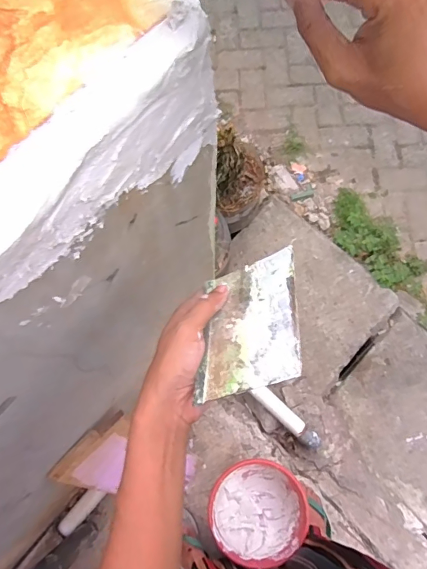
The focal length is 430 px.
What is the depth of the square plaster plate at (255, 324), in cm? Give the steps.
Edges: (290, 246), (196, 403)
True size ~ 14.0 cm
Size in the image = sqrt((290 - 196)**2 + (403 - 246)**2) = 183 px
Depth = focal length * true size / size in the image = 430 * 14.0 / 183 = 32.9 cm
